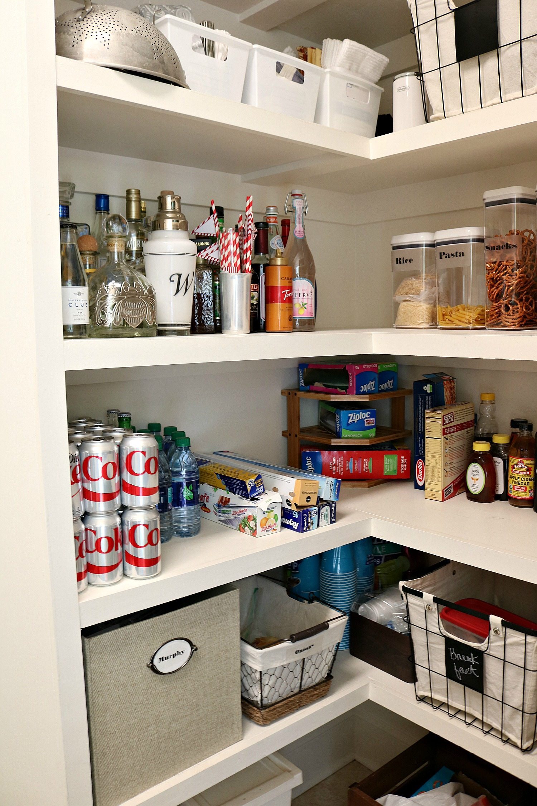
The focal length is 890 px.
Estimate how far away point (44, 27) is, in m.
1.223
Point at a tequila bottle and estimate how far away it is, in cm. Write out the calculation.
Location: (121, 290)
Opposite edges: (111, 216), (125, 335)
Apparent size = sqrt((125 - 111)^2 + (335 - 216)^2) = 120 px
Physical size ≈ 18.7 cm
Depth = focal length * physical size / apparent size = 890 * 18.7 / 120 = 138.7 cm
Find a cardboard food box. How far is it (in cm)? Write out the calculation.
Location: (422, 402)
Opposite edges: (415, 487), (438, 372)
Apparent size = sqrt((438 - 415)^2 + (487 - 372)^2) = 117 px
Physical size ≈ 24.6 cm
Depth = focal length * physical size / apparent size = 890 * 24.6 / 117 = 187.1 cm
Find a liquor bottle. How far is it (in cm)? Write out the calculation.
Location: (301, 266)
Opposite edges: (295, 190), (306, 329)
Apparent size = sqrt((306 - 295)^2 + (329 - 190)^2) = 139 px
Physical size ≈ 26.5 cm
Depth = focal length * physical size / apparent size = 890 * 26.5 / 139 = 169.7 cm
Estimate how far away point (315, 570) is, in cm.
184.3
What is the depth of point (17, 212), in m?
1.259
